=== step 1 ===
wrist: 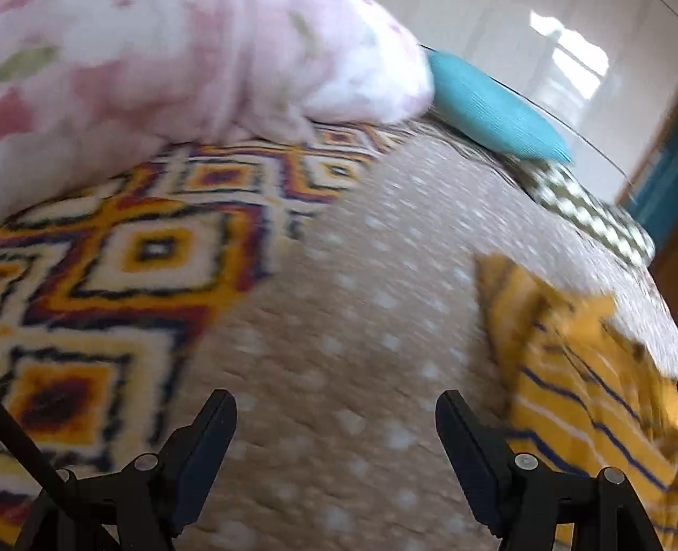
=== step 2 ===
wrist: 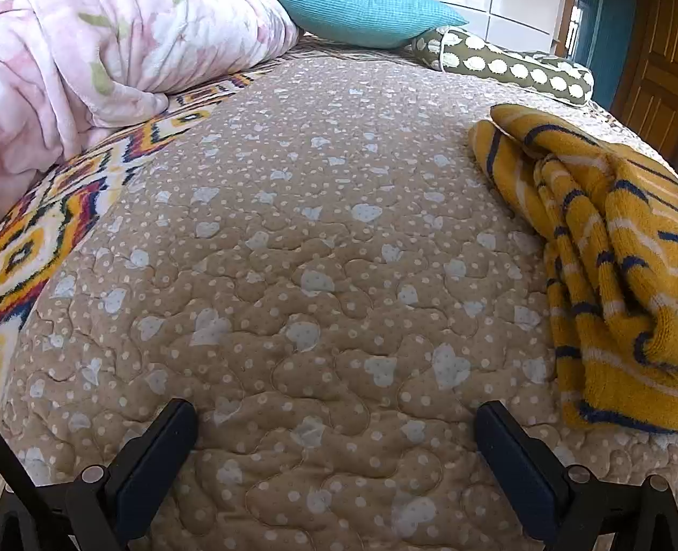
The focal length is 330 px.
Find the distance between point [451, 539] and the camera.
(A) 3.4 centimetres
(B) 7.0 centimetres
B
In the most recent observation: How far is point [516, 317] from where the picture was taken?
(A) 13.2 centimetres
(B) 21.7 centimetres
A
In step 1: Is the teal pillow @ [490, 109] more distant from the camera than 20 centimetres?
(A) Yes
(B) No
A
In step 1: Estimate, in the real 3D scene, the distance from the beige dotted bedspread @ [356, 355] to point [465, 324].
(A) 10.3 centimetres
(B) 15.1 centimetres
A
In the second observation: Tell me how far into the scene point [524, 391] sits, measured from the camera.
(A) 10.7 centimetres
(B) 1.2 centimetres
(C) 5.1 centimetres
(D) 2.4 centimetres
A
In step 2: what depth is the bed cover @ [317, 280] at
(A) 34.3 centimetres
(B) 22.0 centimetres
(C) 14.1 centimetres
C
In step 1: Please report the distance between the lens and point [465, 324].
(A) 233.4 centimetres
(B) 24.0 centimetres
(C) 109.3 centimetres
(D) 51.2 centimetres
B
